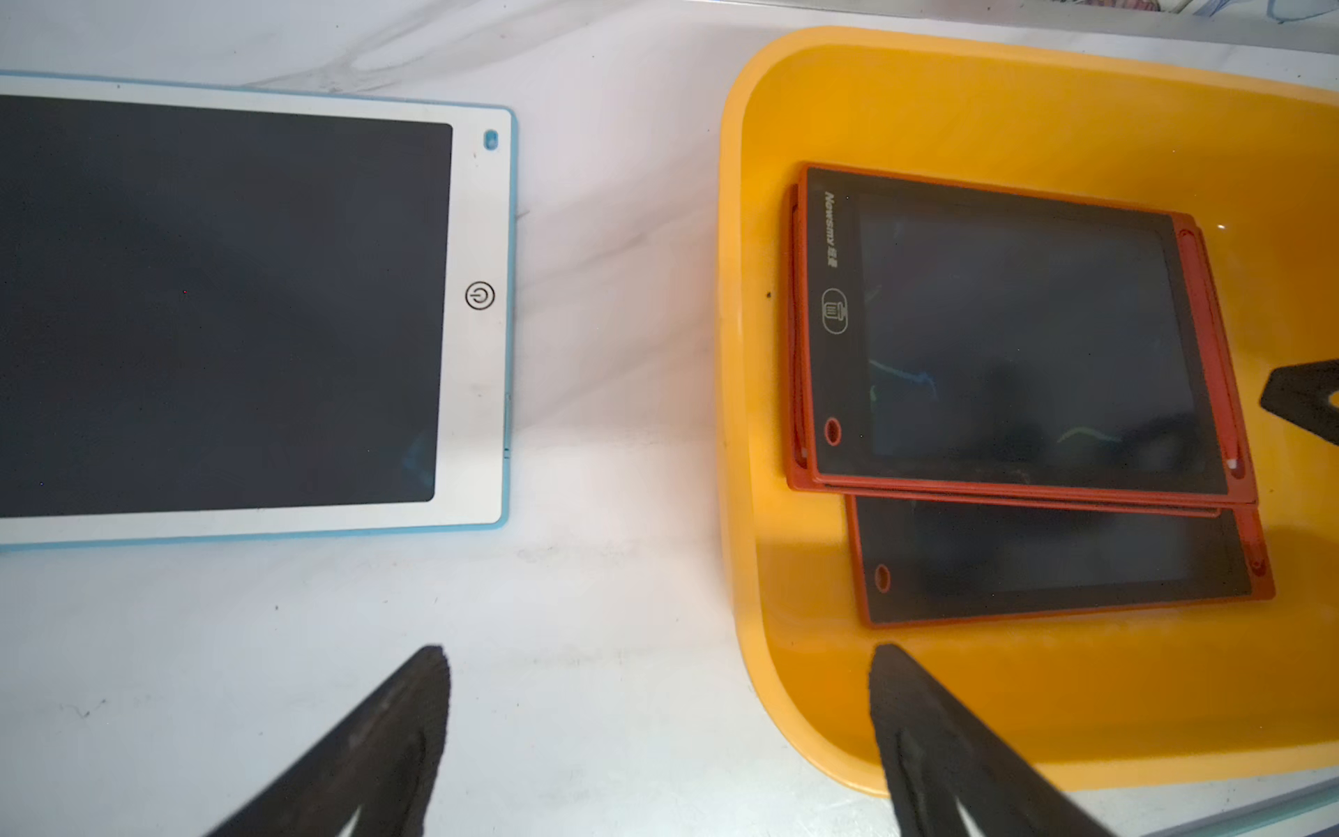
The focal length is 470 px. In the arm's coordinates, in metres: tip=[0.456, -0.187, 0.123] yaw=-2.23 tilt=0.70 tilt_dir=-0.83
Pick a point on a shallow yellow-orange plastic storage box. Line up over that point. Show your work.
Shallow yellow-orange plastic storage box: at (1174, 692)
Where the gripper would land: (627, 591)
Gap right in the image ≈ 0.226 m
Gap up in the image ≈ -0.037 m
Image right, in the arm's axes = (cos(yaw), sin(yaw)) = (cos(-2.23), sin(-2.23)) = (-0.612, -0.790)
Image up, in the arm's axes = (-sin(yaw), cos(yaw)) = (0.790, -0.612)
Move = gap right × image right + gap up × image up = 0.226 × (-0.612, -0.790) + (-0.037) × (0.790, -0.612) = (-0.168, -0.156) m
Target = tip + move = (0.456, -0.187) + (-0.168, -0.156) = (0.288, -0.343) m
Length of the move = √((-0.168)² + (-0.156)²) = 0.229 m
Lined up before moving (within 0.02 m)? 0.229 ≥ 0.02, so no
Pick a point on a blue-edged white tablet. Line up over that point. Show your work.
Blue-edged white tablet: at (258, 251)
Where the gripper would land: (627, 591)
Gap right in the image ≈ -0.162 m
Gap up in the image ≈ 0.134 m
Image right, in the arm's axes = (cos(yaw), sin(yaw)) = (cos(-2.23), sin(-2.23)) = (-0.612, -0.790)
Image up, in the arm's axes = (-sin(yaw), cos(yaw)) = (0.790, -0.612)
Move = gap right × image right + gap up × image up = -0.162 × (-0.612, -0.790) + 0.134 × (0.790, -0.612) = (0.205, 0.046) m
Target = tip + move = (0.456, -0.187) + (0.205, 0.046) = (0.661, -0.141) m
Length of the move = √(0.205² + 0.046²) = 0.210 m
Lined up before moving (within 0.02 m)? 0.210 ≥ 0.02, so no
